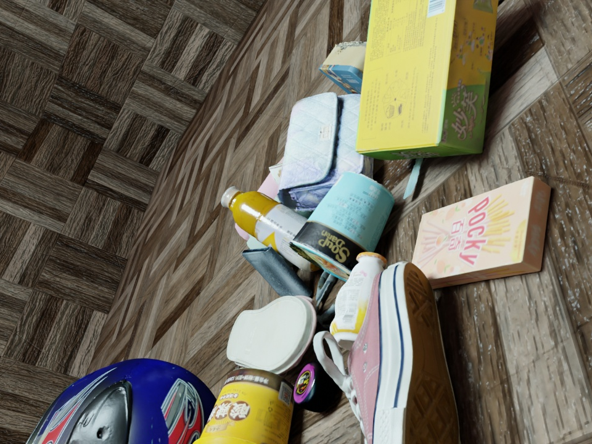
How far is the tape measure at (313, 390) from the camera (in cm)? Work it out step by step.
Edges: (316, 361), (316, 412)
Real span across the view ~ 6.0 cm
Span in pixels = 412 - 361 = 51 px
Focal length ~ 570 px
Distance = focal length * real span / span in pixels = 570 * 6.0 / 51 = 67.1 cm
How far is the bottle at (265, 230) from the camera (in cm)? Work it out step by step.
Edges: (220, 201), (318, 267)
Real span across the view ~ 17.8 cm
Span in pixels = sqrt((318 - 220)**2 + (267 - 201)**2) = 118 px
Distance = focal length * real span / span in pixels = 570 * 17.8 / 118 = 86.0 cm
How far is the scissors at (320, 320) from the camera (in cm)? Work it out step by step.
Edges: (325, 271), (290, 369)
Real span across the view ~ 14.4 cm
Span in pixels = sqrt((325 - 290)**2 + (369 - 271)**2) = 104 px
Distance = focal length * real span / span in pixels = 570 * 14.4 / 104 = 78.9 cm
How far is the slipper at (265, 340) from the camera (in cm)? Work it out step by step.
Edges: (229, 333), (314, 333)
Real span across the view ~ 12.1 cm
Span in pixels = 314 - 229 = 85 px
Distance = focal length * real span / span in pixels = 570 * 12.1 / 85 = 81.1 cm
